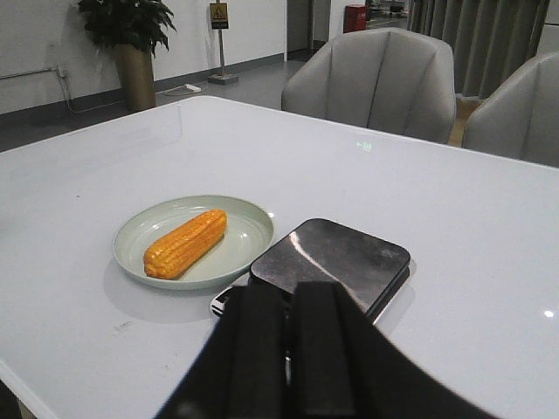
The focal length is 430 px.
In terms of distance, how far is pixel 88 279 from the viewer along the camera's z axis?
1.643 feet

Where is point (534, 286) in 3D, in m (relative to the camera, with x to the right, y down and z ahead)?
(0.289, 0.098, 0.485)

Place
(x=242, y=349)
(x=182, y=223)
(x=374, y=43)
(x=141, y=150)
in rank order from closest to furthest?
(x=242, y=349) → (x=182, y=223) → (x=141, y=150) → (x=374, y=43)

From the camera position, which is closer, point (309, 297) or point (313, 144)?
point (309, 297)

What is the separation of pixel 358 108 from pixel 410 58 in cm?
19.2

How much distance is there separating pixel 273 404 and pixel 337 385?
0.047 ft

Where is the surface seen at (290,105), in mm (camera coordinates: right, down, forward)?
(39, -272, 1240)

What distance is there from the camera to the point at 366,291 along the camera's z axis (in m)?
0.42

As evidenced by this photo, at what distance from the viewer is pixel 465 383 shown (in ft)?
1.23

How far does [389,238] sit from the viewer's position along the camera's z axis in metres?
0.57

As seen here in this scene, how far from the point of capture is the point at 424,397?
7.5 cm

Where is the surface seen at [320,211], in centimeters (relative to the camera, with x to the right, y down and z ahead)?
(6.5, 1.8, 63.5)

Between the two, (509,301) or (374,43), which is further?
(374,43)

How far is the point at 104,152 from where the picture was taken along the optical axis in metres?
0.85

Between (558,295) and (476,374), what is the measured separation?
0.544 feet

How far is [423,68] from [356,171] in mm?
516

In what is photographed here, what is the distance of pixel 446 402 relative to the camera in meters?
0.07

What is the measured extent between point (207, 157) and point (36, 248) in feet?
1.14

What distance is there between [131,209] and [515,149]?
87.3cm

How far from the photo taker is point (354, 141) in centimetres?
88.7

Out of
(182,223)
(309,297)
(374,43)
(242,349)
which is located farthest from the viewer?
(374,43)

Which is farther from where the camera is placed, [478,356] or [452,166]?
[452,166]

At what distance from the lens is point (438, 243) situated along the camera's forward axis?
0.56 metres
